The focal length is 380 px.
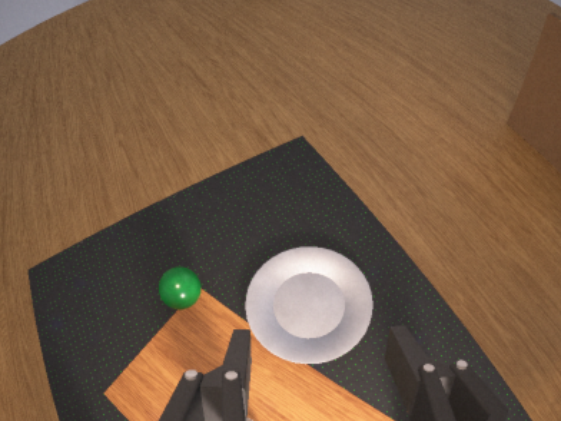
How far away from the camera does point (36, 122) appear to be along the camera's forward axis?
6.633 feet

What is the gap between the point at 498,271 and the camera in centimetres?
124.2

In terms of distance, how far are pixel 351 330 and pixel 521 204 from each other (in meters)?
1.32

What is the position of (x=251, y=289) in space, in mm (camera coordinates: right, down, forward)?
(-45, 123, 572)

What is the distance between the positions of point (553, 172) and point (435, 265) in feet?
2.99

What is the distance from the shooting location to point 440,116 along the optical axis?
5.789 ft

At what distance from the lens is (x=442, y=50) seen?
7.125ft

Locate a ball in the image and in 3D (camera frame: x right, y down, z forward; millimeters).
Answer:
(179,288), at (-147, 113, 526)

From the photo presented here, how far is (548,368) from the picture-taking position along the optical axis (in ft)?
3.27

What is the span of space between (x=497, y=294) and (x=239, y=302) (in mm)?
1064

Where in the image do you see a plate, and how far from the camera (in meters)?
(309, 305), 0.561 meters

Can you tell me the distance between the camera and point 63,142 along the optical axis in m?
1.85

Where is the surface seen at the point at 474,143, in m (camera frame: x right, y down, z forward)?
(0.939, -0.331, 1.641)

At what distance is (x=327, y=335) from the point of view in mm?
529

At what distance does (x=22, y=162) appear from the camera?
1799mm
